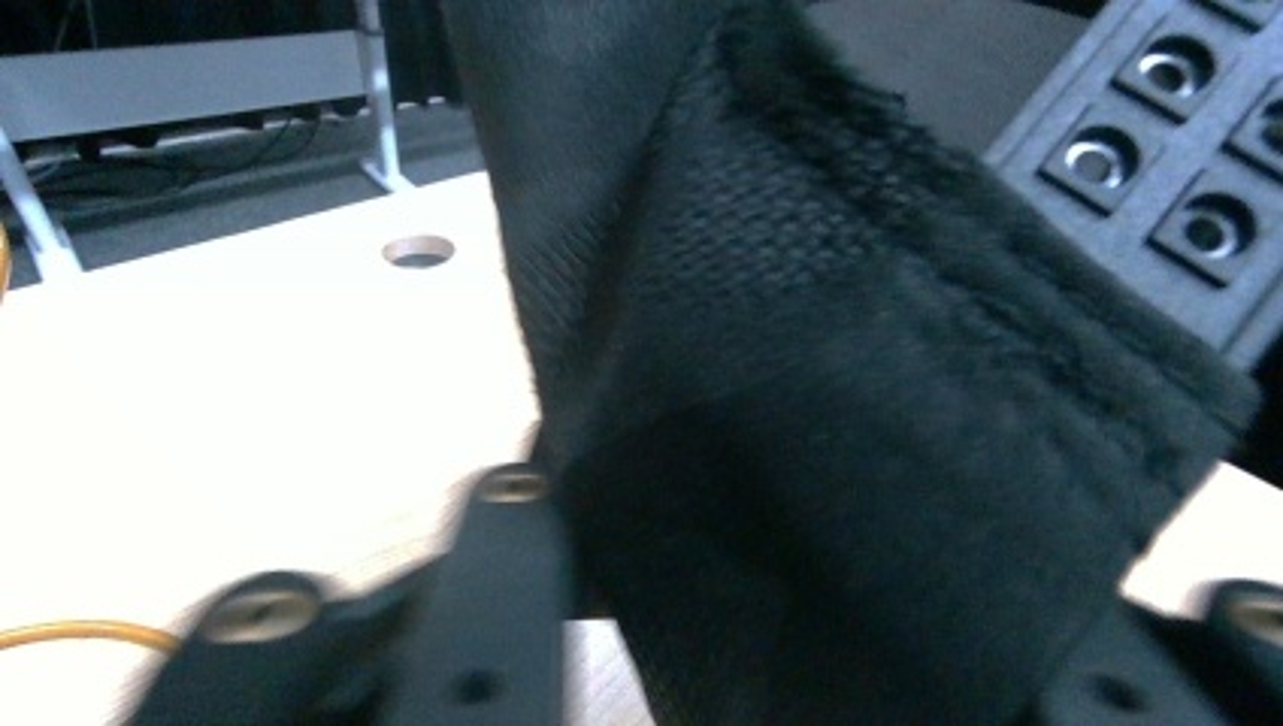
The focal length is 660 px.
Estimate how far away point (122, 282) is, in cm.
39.7
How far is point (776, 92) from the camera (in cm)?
7.2
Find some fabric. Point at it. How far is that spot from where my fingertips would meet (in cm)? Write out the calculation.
Where the fingertips would meet: at (697, 407), depth ≈ 11.4 cm
Fabric: at (885, 431), depth ≈ 6.3 cm
Ahead = object depth - fingertip depth = 6.3 - 11.4 = -5.1 cm
Right of the fingertips ≈ 1.4 cm
Down from the fingertips ≈ -0.1 cm
Total distance = √(ahead² + right² + down²) = √((-5.1)² + 1.4² + (-0.1)²) = 5.3 cm
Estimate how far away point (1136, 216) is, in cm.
7.2
